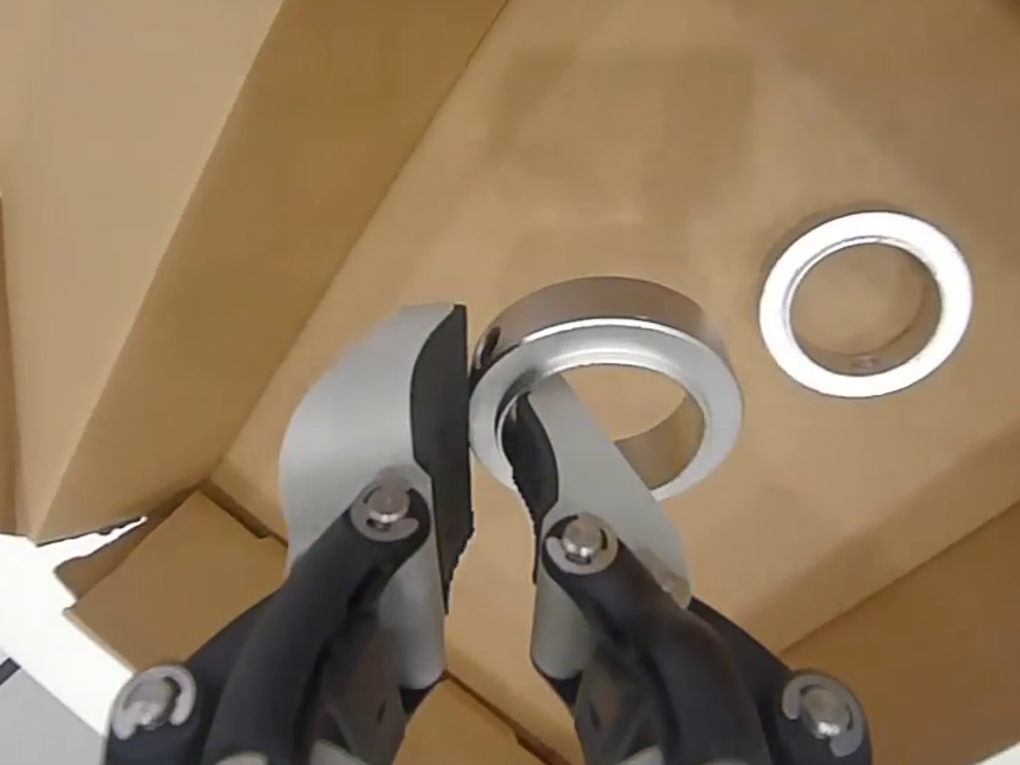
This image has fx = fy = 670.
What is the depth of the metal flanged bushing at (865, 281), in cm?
17.7
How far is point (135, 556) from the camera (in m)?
0.25
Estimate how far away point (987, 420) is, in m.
0.18
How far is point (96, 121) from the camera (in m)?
0.21
